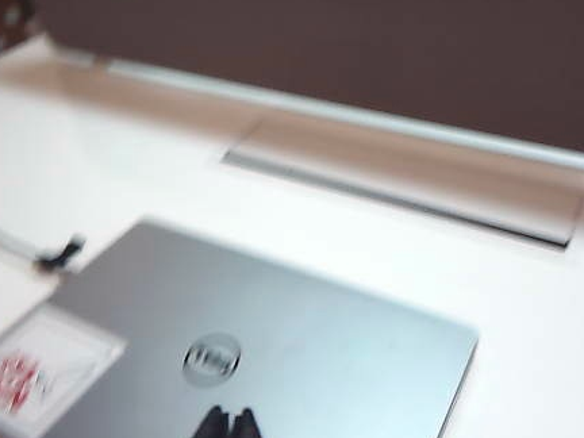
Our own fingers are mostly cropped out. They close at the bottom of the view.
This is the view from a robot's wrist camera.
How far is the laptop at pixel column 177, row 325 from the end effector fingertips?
15.3 inches
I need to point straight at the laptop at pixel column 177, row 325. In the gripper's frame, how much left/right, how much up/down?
left: 3.3 inches; down: 9.9 inches
